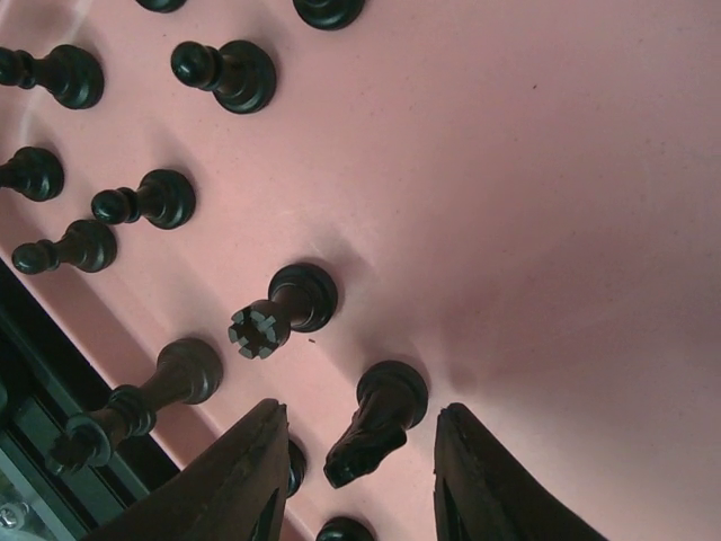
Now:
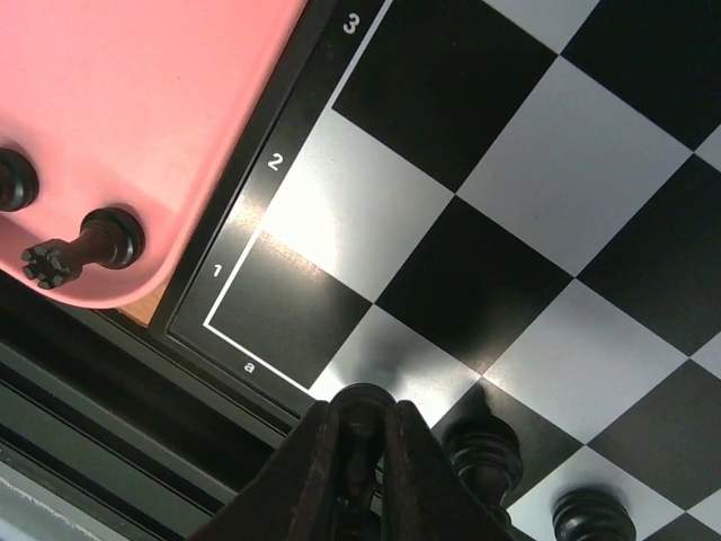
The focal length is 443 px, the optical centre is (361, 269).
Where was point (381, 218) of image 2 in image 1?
out of view
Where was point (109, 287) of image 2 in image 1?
out of view
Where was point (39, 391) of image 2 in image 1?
out of view
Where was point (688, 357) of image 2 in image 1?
out of view
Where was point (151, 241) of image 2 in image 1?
out of view
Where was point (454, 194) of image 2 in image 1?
out of view
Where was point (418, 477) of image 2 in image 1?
on the gripper
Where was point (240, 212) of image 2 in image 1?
out of view
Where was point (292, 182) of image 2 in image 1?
out of view
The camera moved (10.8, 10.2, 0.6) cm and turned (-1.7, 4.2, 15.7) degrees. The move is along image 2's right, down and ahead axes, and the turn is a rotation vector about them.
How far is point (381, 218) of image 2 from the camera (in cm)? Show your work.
Match in image 1: out of view, so can't triangulate
Depth ≈ 9.8 cm
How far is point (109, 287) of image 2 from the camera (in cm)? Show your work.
Match in image 1: out of view, so can't triangulate
Depth ≈ 12.3 cm
